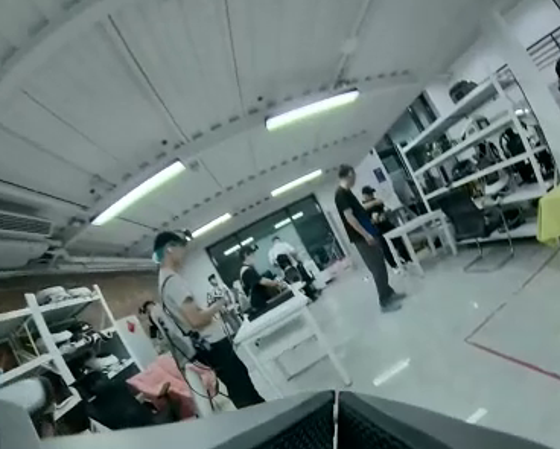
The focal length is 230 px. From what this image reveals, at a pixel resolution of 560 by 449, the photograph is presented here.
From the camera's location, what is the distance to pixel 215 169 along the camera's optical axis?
3991mm

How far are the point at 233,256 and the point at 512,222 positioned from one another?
5.15 metres

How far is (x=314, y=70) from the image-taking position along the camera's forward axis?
2.67 metres

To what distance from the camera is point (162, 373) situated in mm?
2434

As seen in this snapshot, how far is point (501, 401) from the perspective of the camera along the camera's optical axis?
560 millimetres

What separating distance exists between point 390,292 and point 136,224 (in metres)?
4.36

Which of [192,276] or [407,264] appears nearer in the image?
[407,264]

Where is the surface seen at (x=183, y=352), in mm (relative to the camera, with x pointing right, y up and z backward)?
(-702, -824, -1420)

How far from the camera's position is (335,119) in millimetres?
4038

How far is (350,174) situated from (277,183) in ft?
9.85

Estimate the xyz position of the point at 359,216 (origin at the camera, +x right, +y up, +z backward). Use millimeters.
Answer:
(942, 116, -2683)

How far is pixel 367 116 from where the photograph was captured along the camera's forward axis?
4.27 metres

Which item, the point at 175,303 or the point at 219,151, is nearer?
the point at 175,303

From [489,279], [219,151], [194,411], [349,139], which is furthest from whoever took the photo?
[349,139]

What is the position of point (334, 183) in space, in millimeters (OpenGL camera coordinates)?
(1296, 1045, -5706)

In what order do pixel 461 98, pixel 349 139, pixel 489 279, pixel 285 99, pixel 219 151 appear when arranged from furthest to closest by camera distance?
pixel 349 139 > pixel 219 151 > pixel 285 99 > pixel 461 98 > pixel 489 279

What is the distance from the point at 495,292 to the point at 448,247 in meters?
2.07

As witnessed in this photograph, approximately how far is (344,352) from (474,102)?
11.029 feet

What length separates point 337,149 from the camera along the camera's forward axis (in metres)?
5.32

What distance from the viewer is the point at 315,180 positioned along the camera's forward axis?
5.69 m

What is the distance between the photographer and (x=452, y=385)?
860 millimetres

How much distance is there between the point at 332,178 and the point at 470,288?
4377 mm

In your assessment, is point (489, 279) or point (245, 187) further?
point (245, 187)
